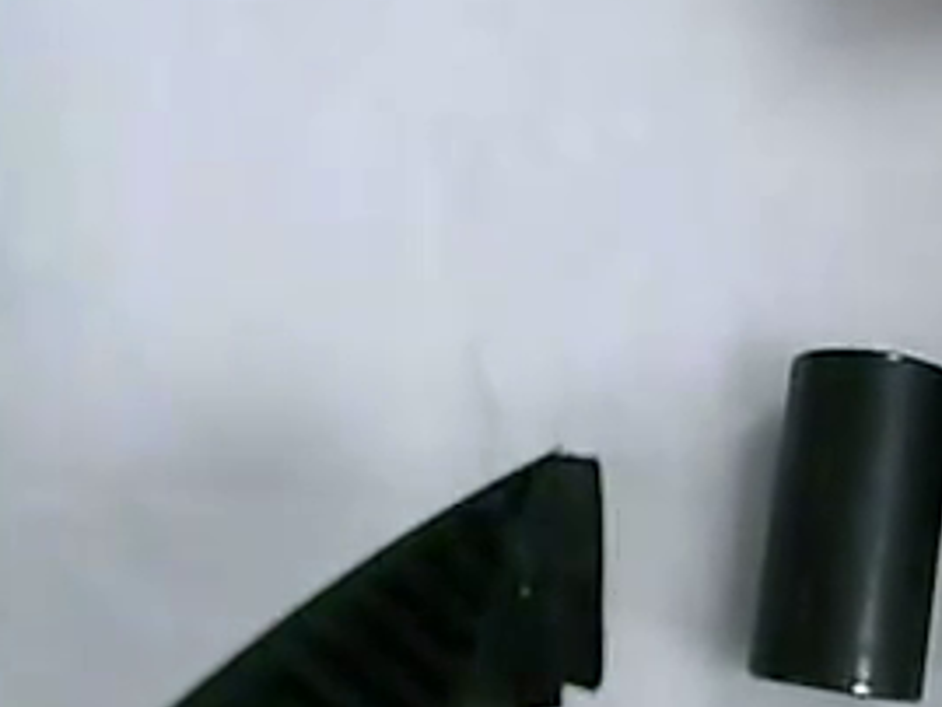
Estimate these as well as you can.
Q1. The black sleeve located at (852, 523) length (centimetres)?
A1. approximately 3 cm

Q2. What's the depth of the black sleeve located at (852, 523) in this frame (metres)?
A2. approximately 0.16 m

